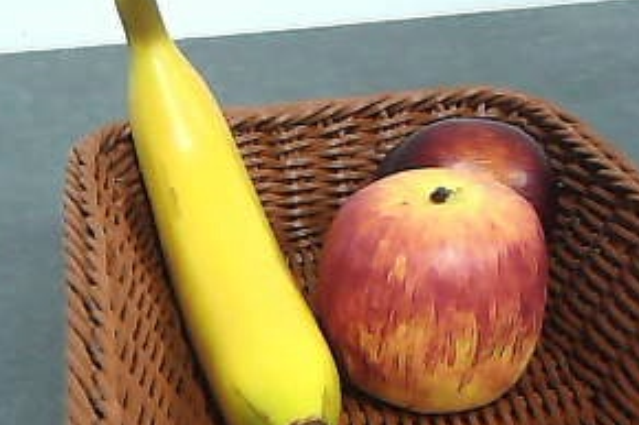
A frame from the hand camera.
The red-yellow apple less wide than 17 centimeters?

Yep

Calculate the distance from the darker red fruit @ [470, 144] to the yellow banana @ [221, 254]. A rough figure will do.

10 centimeters

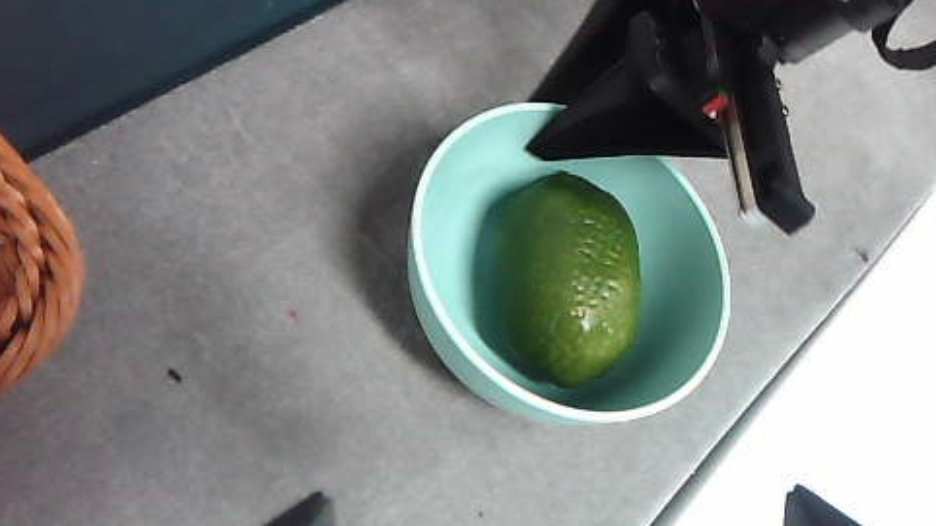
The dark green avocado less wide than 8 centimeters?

Yep

